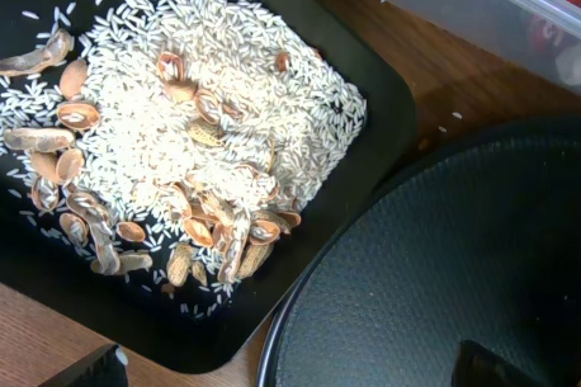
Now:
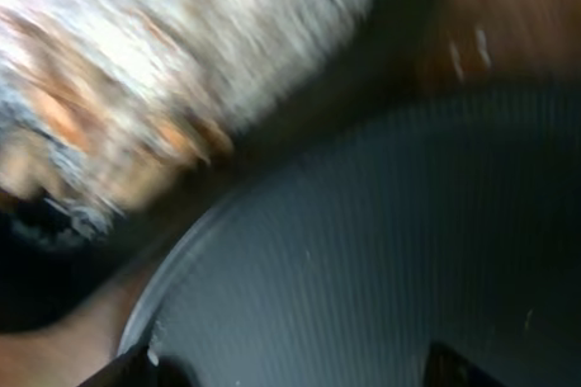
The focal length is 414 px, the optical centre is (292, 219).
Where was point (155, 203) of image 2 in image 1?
[269, 273]
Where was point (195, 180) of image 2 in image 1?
[292, 253]
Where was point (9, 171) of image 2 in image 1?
[177, 273]
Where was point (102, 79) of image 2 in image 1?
[228, 206]
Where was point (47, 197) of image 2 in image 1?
[200, 285]
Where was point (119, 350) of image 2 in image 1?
[257, 386]
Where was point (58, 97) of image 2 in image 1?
[203, 221]
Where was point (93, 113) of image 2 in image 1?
[224, 226]
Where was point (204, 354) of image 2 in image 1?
[317, 379]
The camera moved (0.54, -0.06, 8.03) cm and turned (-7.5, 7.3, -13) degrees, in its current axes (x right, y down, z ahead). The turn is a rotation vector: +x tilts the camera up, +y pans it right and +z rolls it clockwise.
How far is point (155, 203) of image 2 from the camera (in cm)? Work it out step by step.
Same point in image 1: (269, 273)
Lens distortion: small
Without the rotation = (269, 273) rotated by (7.5, -7.3, 13) degrees = (211, 207)
Disparity in x = 211 − 155 = 56 px
Pixels from centre = 211 − 292 = -81 px
Depth = (focal length × move right − pixels from centre × move ahead) / disparity = (414 × 0.54 − (-81) × 8.03) / 56 = (223.56 − (-650.43)) / 56 = 873.99 / 56 = 15.6 cm
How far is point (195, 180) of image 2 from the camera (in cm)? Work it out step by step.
Same point in image 1: (292, 253)
Lens distortion: small
Without the rotation = (292, 253) rotated by (7.5, -7.3, 13) degrees = (238, 192)
Disparity in x = 238 − 195 = 43 px
Pixels from centre = 238 − 292 = -54 px
Depth = (focal length × move right − pixels from centre × move ahead) / disparity = (414 × 0.54 − (-54) × 8.03) / 43 = (223.56 − (-433.62)) / 43 = 657.18 / 43 = 15.3 cm
